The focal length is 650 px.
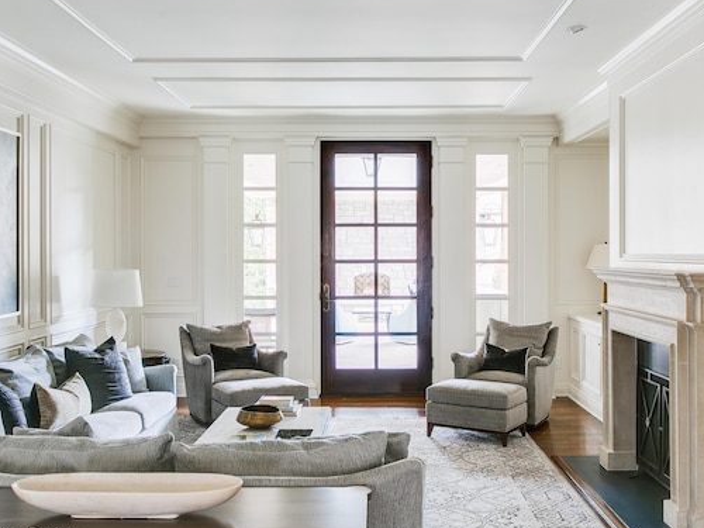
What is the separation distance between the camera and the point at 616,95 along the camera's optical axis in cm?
439

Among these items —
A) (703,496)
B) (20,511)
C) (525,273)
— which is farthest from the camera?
(525,273)

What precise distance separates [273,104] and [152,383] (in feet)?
8.60

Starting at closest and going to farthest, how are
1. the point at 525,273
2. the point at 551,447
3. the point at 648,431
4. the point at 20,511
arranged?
1. the point at 20,511
2. the point at 648,431
3. the point at 551,447
4. the point at 525,273

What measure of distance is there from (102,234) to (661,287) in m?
4.69

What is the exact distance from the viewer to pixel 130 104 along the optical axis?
5878mm

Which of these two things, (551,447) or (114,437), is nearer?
(114,437)

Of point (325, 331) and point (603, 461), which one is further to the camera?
point (325, 331)

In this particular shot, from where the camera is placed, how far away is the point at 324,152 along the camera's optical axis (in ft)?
21.6

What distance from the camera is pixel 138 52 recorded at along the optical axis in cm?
429

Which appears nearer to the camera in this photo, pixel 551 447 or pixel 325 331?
pixel 551 447

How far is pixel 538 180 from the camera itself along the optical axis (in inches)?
252

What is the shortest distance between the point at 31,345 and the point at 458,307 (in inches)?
150

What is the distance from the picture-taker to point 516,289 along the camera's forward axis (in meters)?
6.49

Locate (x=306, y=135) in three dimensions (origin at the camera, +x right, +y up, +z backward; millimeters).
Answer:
(-455, 1279, -6463)

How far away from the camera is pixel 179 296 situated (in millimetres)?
6570

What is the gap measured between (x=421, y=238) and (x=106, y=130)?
3121 mm

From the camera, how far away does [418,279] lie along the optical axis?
6.57 meters

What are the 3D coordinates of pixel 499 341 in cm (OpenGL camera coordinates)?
(129, -68, -562)

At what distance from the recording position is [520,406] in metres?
4.99

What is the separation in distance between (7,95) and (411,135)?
361 cm

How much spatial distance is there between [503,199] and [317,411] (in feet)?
10.5

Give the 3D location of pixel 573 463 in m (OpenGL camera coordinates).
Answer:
(1.51, -1.36, -4.35)
